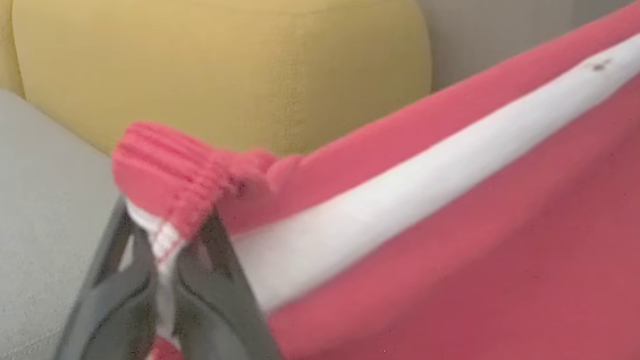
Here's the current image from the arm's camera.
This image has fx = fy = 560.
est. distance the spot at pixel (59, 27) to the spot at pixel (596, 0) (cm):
97.7
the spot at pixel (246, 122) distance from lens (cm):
75.2
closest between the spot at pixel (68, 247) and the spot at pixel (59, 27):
spot at pixel (68, 247)
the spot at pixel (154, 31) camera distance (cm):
87.2
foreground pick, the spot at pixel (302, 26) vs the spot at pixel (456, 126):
spot at pixel (456, 126)
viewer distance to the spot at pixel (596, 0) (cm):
79.0
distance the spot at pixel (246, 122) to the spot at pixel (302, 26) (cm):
14.4
